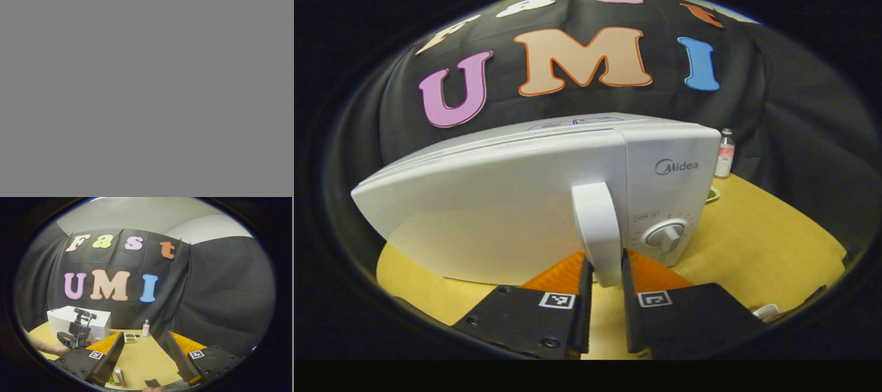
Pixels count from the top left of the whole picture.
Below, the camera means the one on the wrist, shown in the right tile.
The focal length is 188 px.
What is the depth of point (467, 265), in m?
0.148
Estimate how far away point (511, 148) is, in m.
0.097
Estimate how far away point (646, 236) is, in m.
0.152
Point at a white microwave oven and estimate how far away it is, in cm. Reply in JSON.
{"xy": [510, 202], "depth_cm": 11.0}
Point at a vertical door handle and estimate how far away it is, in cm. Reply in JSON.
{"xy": [597, 227], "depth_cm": 9.7}
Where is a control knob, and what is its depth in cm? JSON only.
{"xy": [664, 237], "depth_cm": 15.0}
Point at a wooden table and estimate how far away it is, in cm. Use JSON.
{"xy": [757, 233], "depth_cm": 25.6}
